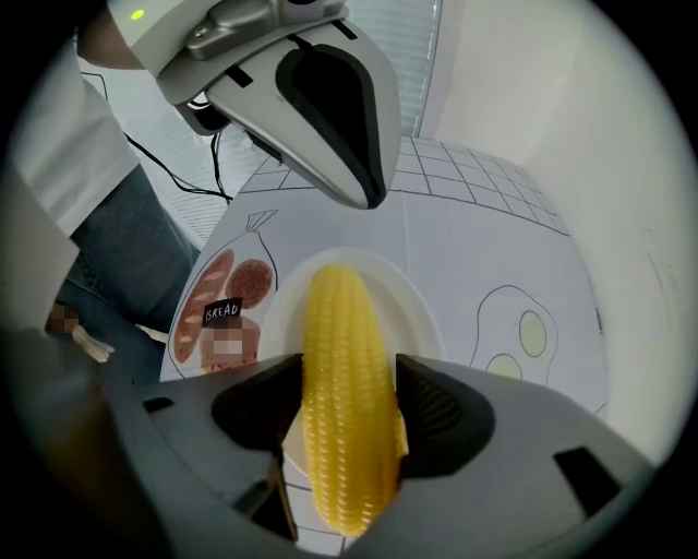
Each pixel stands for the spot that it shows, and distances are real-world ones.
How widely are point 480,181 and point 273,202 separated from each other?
309 mm

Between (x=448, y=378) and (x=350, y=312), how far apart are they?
0.185ft

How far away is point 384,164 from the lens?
75 mm

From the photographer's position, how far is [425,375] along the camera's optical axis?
0.062 m

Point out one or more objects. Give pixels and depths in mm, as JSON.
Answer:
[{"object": "corn cob", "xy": [345, 329], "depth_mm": 83}, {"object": "white plate", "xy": [420, 316], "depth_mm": 106}]

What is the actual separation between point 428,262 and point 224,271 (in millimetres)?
196

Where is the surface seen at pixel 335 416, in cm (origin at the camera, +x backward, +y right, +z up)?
(-6.0, -0.7, -6.2)

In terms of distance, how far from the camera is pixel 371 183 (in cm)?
7.9

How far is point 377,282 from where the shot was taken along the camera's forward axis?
12.1 centimetres

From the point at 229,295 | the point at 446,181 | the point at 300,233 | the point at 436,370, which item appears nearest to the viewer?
the point at 436,370

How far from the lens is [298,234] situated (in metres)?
0.157

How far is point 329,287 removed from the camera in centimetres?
9.8

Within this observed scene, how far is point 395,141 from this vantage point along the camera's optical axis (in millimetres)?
72

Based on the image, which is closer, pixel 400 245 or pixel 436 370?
pixel 436 370

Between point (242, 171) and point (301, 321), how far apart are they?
519mm

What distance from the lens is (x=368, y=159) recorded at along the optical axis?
2.84 inches

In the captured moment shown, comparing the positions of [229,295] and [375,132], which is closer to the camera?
[375,132]

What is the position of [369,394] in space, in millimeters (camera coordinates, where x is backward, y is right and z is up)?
(-67, 9, -54)
